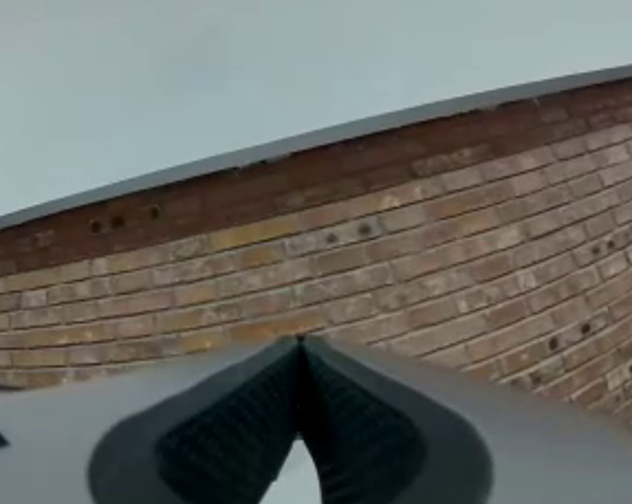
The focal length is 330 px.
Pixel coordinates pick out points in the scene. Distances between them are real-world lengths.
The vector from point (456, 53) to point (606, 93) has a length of 24.4 inches.
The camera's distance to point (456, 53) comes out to 28.1 inches.
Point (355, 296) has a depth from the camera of 31.9 inches.
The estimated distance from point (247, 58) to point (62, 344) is 37.9 inches.
